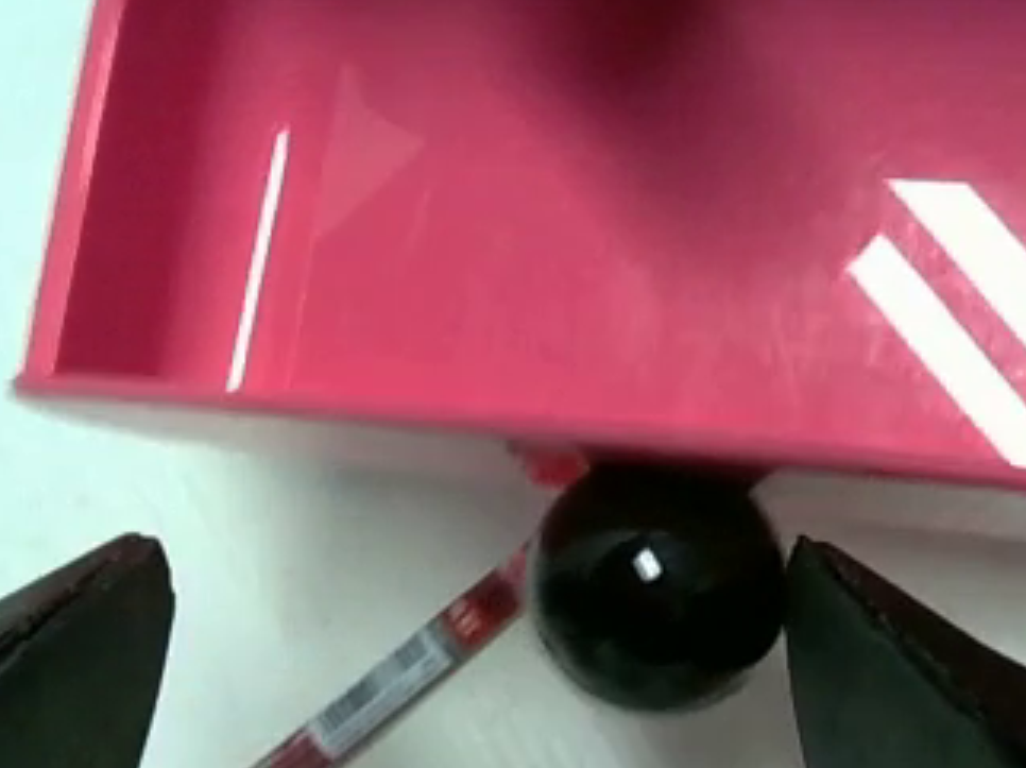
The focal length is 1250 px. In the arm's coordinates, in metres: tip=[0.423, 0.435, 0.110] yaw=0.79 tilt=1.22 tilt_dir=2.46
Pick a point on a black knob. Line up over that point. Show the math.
Black knob: at (657, 591)
Where the gripper would land: (628, 669)
Offset right in the picture: about 0.023 m
Offset up in the picture: about -0.004 m
Picture right, in the arm's axes = (cos(yaw), sin(yaw)) = (cos(0.79), sin(0.79)) = (0.704, 0.710)
Picture up, in the arm's axes = (-sin(yaw), cos(yaw)) = (-0.710, 0.704)
Move = offset right * picture right + offset up * picture up = 0.023 * (0.704, 0.710) + (-0.004) * (-0.710, 0.704) = (0.019, 0.014) m
Target = tip + move = (0.423, 0.435) + (0.019, 0.014) = (0.442, 0.449) m
Length of the move = sqrt(0.019^2 + 0.014^2) = 0.024 m
Already lined up (within 0.02 m)? 0.024 >= 0.02, so no
